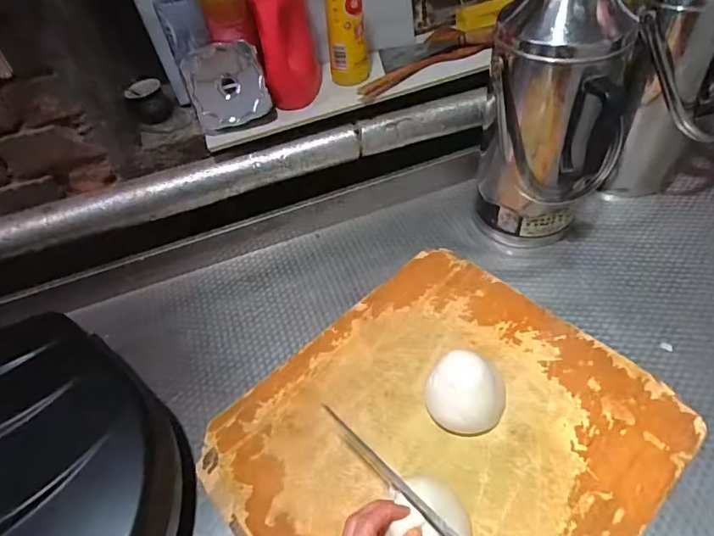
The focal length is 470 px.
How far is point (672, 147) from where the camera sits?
71.1 centimetres

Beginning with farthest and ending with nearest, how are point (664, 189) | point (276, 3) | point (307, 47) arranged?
point (664, 189), point (307, 47), point (276, 3)

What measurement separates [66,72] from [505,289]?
61.7 cm

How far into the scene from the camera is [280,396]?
1.908ft

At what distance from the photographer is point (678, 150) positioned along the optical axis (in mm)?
717

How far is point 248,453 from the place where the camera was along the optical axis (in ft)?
1.759

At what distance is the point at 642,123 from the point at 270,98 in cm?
54.5

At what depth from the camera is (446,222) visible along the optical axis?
762 millimetres

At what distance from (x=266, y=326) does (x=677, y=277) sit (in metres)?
0.574

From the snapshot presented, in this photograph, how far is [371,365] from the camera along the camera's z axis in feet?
1.946

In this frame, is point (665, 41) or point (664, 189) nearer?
point (665, 41)

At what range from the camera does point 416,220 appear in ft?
2.540

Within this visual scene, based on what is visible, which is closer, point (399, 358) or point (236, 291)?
point (399, 358)

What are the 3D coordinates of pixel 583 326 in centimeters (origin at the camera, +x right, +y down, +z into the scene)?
(29.3, 7.6, 61.3)

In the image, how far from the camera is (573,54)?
518 mm

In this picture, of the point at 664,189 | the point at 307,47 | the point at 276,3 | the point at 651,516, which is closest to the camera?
the point at 651,516

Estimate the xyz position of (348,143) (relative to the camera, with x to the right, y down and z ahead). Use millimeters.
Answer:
(-12, -183, 697)

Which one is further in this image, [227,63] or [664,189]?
[664,189]

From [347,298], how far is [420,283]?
106 millimetres

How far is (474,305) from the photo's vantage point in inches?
25.02

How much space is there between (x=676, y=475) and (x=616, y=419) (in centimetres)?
7.1

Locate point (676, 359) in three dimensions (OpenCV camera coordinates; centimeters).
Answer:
(38.6, 11.0, 57.4)

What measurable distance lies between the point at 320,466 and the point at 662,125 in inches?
26.28
